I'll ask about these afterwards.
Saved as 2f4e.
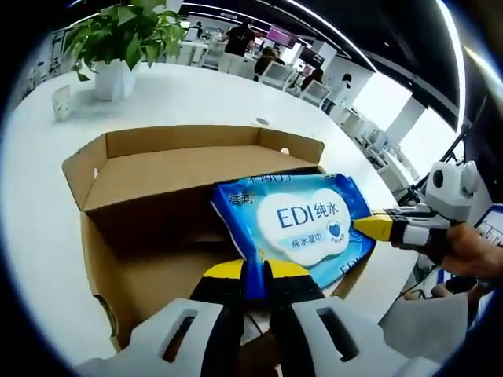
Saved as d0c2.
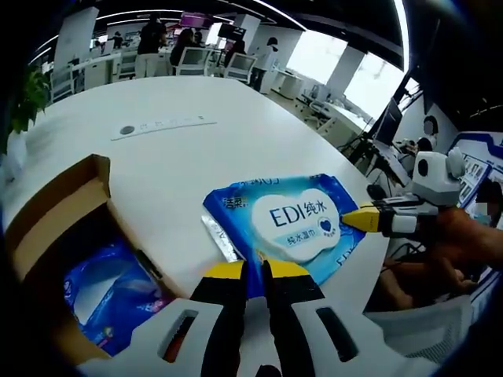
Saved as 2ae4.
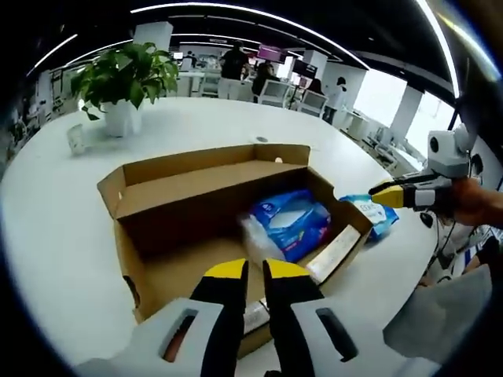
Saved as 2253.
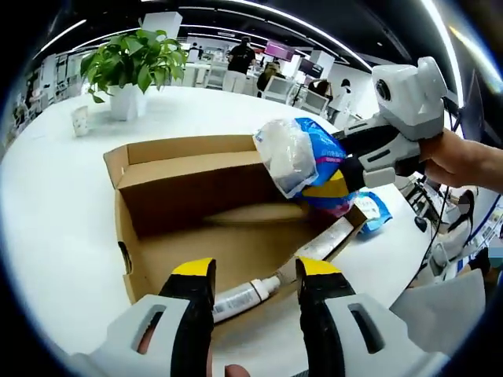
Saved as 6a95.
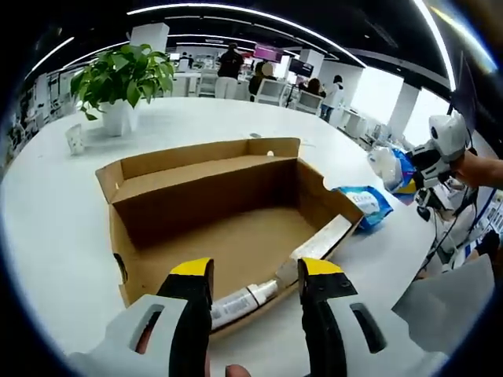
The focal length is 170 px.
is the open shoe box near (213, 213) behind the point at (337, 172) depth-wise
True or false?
false

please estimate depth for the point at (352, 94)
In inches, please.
166.0

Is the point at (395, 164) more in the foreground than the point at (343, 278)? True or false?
false

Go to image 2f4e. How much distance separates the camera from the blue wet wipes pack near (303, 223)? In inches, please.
5.6

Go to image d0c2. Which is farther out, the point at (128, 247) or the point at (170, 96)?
point at (170, 96)

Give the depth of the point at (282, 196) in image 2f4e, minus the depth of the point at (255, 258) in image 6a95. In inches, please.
-2.4

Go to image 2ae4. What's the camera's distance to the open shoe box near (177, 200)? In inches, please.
6.3

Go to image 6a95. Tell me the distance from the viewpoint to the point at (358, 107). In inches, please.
163.2

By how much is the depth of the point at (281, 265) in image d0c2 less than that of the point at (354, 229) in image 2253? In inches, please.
4.8

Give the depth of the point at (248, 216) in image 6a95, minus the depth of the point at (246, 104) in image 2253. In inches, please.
-19.7

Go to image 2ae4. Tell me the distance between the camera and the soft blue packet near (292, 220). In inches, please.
8.2

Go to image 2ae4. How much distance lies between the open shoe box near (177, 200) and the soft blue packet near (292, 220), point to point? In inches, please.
5.5

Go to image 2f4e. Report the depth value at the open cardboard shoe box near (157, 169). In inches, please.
6.2

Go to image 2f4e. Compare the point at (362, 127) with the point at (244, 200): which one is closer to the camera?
point at (244, 200)

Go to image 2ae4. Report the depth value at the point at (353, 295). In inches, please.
7.5

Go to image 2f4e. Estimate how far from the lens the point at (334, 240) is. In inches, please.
5.7

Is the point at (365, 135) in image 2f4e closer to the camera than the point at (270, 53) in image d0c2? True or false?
false

